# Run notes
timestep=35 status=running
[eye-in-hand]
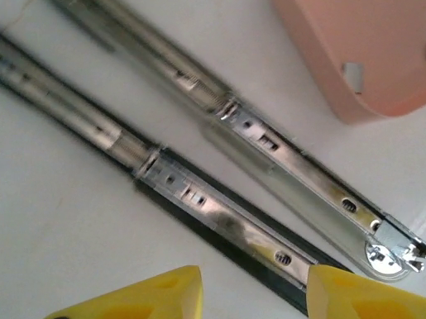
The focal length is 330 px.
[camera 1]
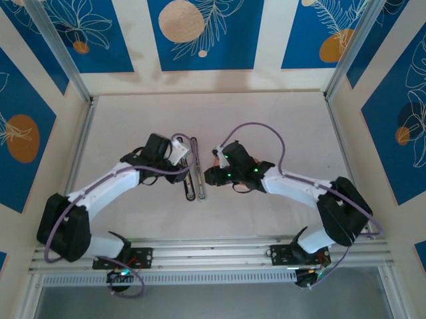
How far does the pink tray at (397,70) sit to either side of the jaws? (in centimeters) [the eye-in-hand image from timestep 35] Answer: 9.8 to the right
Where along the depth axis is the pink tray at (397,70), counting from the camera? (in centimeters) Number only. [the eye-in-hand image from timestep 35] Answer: 22.1
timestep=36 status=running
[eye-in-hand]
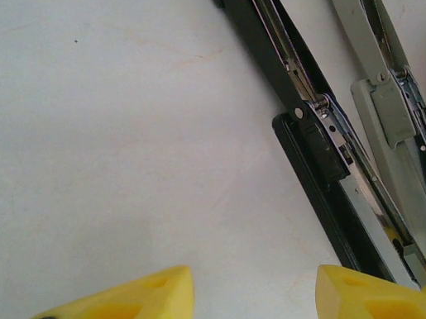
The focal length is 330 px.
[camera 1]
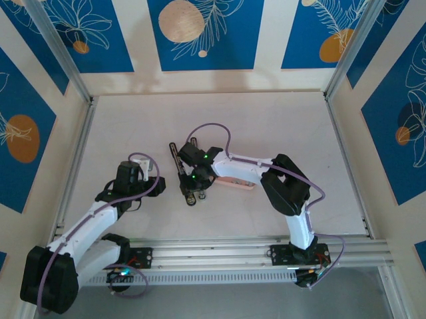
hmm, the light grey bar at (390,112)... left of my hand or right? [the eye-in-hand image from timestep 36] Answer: right
